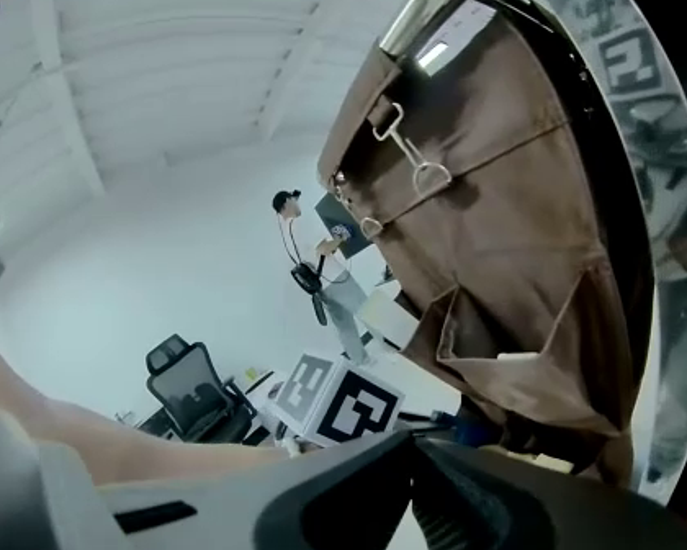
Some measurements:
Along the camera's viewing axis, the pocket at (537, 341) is 0.146 m out.
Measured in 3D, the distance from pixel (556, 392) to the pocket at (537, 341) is 0.064 m.
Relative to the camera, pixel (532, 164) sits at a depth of 0.098 m.
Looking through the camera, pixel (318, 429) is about 0.163 m away.
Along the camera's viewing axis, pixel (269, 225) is 2.638 m out.
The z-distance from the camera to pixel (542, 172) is 0.096 m.
